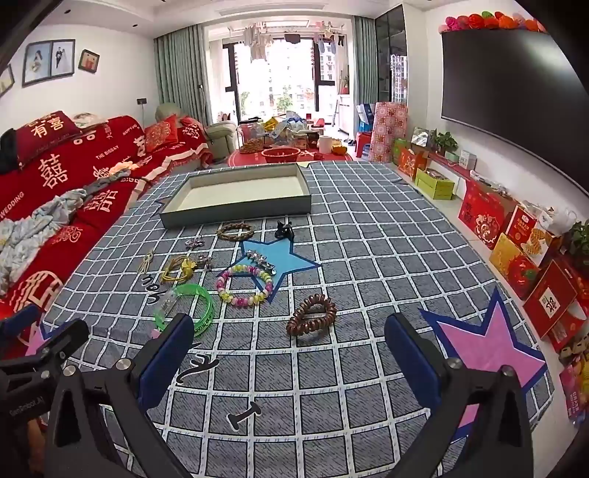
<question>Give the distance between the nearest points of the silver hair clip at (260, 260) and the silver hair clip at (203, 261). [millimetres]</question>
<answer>52</answer>
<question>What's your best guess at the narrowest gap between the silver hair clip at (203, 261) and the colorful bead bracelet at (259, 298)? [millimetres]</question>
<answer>31</answer>
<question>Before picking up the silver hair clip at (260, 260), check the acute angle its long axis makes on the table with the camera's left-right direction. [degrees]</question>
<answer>49</answer>
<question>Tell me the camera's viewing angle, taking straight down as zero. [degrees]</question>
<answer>55</answer>
